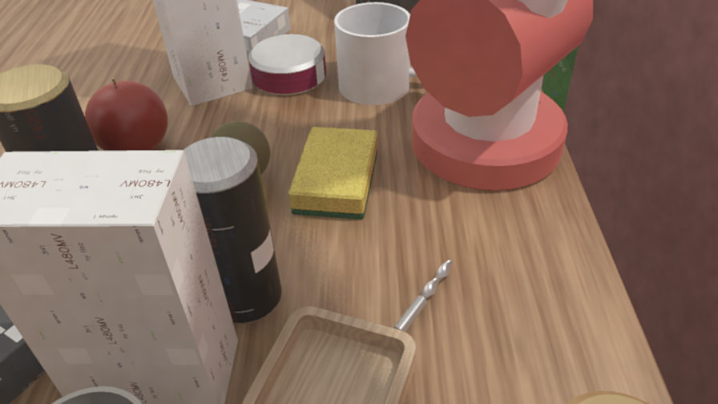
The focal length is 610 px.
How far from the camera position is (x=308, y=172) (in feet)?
1.750

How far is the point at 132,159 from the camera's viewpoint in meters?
0.317

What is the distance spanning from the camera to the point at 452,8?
46.4 centimetres

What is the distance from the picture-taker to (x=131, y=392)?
378 mm

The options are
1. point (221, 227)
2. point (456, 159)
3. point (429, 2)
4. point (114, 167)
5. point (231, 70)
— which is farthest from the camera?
point (231, 70)

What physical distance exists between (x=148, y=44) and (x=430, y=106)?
402 millimetres

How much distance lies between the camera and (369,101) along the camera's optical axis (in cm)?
65.3

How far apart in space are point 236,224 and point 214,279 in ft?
0.120

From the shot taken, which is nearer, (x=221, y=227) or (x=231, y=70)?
(x=221, y=227)

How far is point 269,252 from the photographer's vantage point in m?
0.420

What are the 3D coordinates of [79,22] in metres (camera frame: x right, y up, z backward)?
(-0.380, 0.244, -0.834)

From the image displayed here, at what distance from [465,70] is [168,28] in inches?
12.41

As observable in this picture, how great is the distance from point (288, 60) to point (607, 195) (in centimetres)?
95.8

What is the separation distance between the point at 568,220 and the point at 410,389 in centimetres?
21.0

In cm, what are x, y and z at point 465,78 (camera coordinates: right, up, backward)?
(8.6, 9.9, -49.2)

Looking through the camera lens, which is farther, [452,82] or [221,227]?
[452,82]

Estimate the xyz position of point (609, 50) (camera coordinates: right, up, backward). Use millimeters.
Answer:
(545, 329, -1334)

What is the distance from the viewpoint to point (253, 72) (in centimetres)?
67.3

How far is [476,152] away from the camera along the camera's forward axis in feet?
1.742

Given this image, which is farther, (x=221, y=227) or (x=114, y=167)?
(x=221, y=227)

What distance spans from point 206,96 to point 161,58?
0.128 metres

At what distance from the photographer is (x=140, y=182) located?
11.93 inches

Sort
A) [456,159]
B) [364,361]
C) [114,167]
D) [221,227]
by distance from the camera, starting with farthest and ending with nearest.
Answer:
[456,159], [364,361], [221,227], [114,167]
